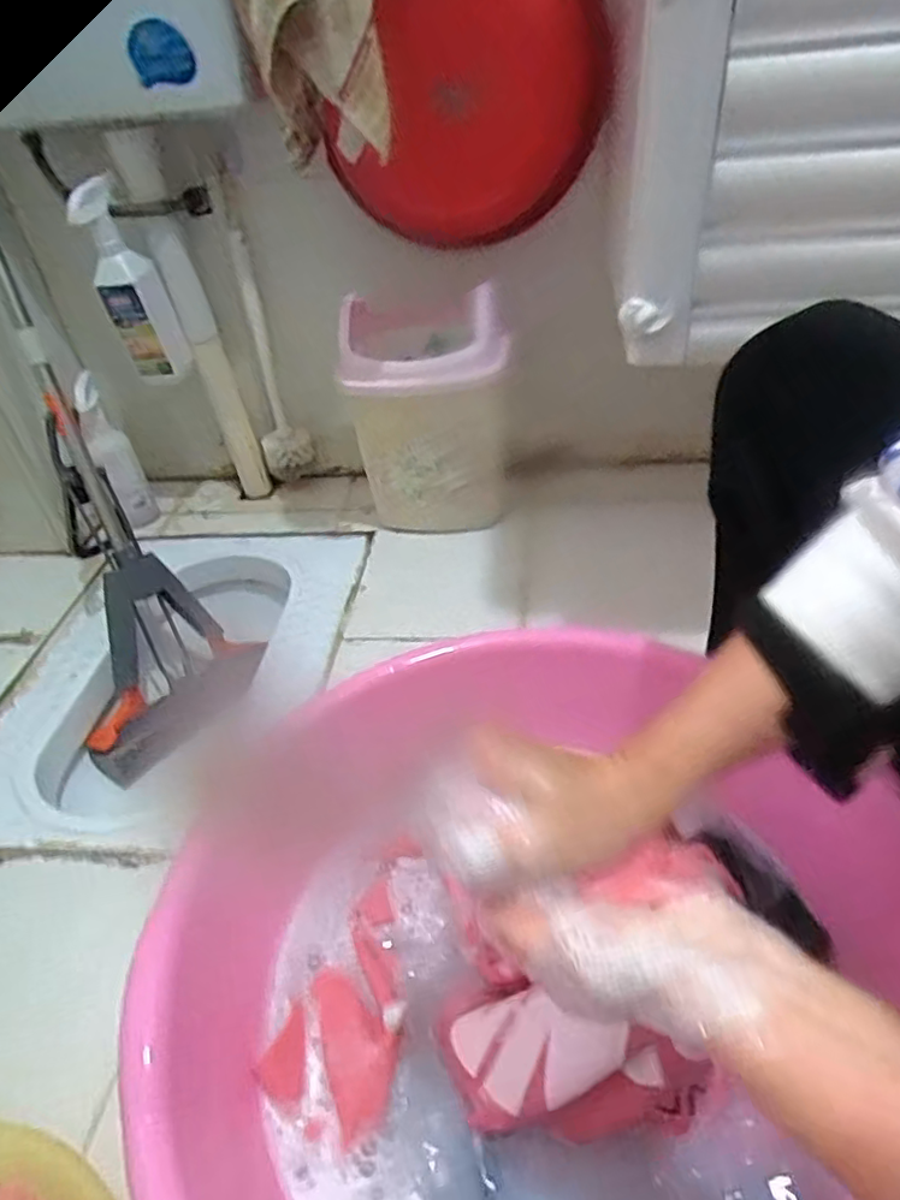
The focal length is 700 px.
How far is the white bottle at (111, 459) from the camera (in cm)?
104.9
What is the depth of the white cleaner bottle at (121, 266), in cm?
87.0
